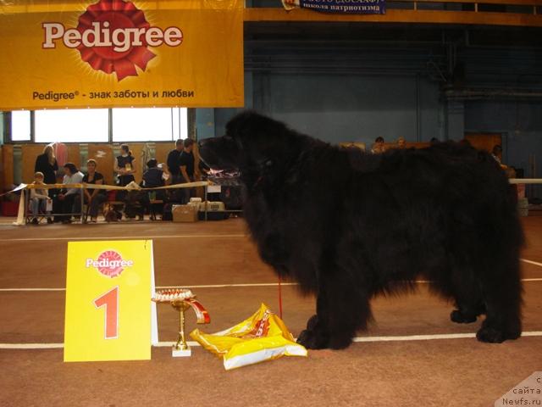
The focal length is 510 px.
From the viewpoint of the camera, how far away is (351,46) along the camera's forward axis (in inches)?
654

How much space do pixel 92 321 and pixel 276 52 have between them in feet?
49.5

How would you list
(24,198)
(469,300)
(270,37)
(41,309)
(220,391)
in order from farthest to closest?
(270,37)
(24,198)
(41,309)
(469,300)
(220,391)

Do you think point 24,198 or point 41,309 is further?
point 24,198

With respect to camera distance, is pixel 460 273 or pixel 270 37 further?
pixel 270 37

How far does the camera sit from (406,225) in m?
2.85

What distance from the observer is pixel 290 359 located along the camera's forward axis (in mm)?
2701

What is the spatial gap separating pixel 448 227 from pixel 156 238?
21.0 feet

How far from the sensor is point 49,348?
9.61 ft

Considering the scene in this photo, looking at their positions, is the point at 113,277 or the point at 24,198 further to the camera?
the point at 24,198

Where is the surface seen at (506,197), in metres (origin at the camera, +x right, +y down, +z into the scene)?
(1.41, -0.03, 3.02)

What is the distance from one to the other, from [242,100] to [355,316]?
7687mm

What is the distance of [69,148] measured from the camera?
17.9 meters

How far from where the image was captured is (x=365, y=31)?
50.2ft

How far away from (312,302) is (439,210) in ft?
5.34

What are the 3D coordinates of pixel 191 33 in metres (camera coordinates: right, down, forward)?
(-1.51, -3.24, 9.65)

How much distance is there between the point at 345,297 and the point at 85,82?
27.6ft

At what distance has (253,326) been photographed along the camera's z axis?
2990mm

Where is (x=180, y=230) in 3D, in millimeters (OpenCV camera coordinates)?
(-1803, 533, 10109)

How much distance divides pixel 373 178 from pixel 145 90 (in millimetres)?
7730

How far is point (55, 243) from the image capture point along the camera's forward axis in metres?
8.08

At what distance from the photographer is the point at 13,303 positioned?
4.12 metres

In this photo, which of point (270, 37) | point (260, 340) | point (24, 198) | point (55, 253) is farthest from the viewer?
point (270, 37)
